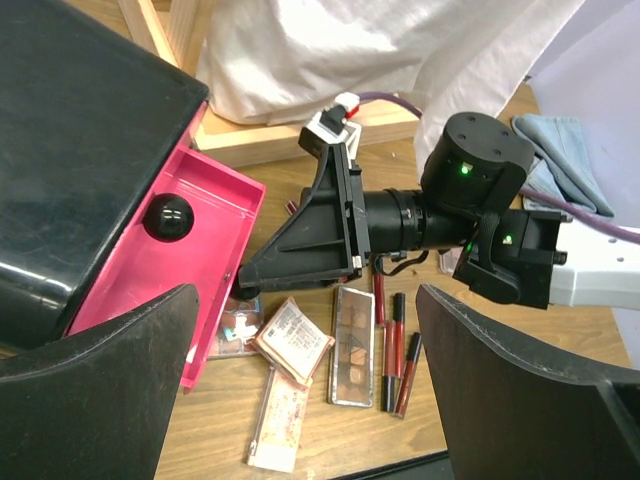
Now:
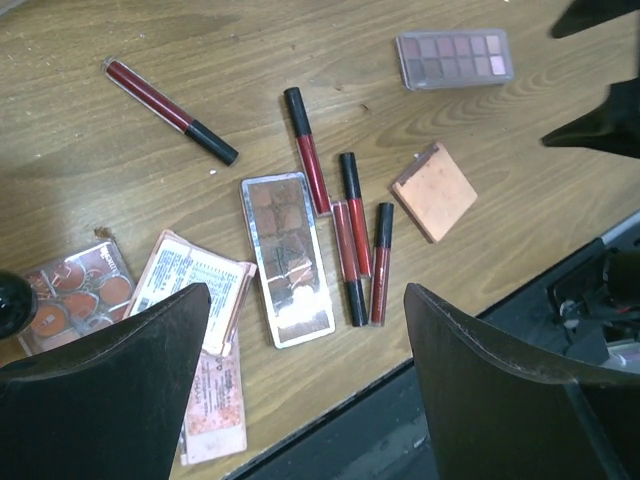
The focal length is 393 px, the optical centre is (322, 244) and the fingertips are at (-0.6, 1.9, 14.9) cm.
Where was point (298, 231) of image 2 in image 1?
[363, 330]
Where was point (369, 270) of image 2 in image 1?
[400, 374]
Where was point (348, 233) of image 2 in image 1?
[392, 343]
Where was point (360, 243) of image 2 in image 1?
[398, 353]
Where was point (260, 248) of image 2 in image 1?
[339, 331]
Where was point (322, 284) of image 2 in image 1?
[370, 371]
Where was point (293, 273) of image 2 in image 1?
[354, 355]
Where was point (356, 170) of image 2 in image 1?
[404, 306]
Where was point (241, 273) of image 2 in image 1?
[325, 340]
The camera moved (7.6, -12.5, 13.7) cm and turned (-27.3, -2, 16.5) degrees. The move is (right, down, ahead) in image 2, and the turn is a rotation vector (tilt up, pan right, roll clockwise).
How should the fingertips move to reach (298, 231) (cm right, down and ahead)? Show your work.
In image 1: (363, 330)
Lens distortion: small
With the camera's turn undone = (363, 330) rotated by (27.3, 2, -16.5) degrees = (373, 124)
Shift in y = 124 - 231 = -107 px
Pixels from centre = 124 - 244 = -120 px
Depth = (focal length · move down - pixels from centre · move ahead) / shift = (393 · (-12.5) - (-120) · 13.7) / (-107) = (-4912.5 - (-1644)) / (-107) = -3268.5 / (-107) = 30.5 cm
Right of the camera = (x - centre x) · depth / focal length = (298 - 322) · 30.5 / 393 = -1.9 cm
Down from the camera = (y - centre y) · depth / focal length = (231 - 244) · 30.5 / 393 = -1.0 cm
From the fingertips = (right, down, depth) - fingertips = (-1.9, -1.0, 30.5) - (-0.6, 1.9, 14.9) = (-1.3, -2.9, 15.6) cm
Between the fingers? no
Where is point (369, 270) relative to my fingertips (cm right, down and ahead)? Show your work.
In image 1: (400, 374)
Lens distortion: small
With the camera's turn undone = (400, 374) rotated by (27.3, 2, -16.5) degrees = (418, 156)
Shift in y = 156 - 270 = -114 px
Pixels from centre = 156 - 244 = -88 px
Depth = (focal length · move down - pixels from centre · move ahead) / shift = (393 · (-12.5) - (-88) · 13.7) / (-114) = (-4912.5 - (-1205.6)) / (-114) = -3706.9 / (-114) = 32.5 cm
Right of the camera = (x - centre x) · depth / focal length = (369 - 322) · 32.5 / 393 = 3.9 cm
Down from the camera = (y - centre y) · depth / focal length = (270 - 244) · 32.5 / 393 = 2.2 cm
From the fingertips = (right, down, depth) - fingertips = (3.9, 2.2, 32.5) - (-0.6, 1.9, 14.9) = (4.5, 0.3, 17.6) cm
Between the fingers? no
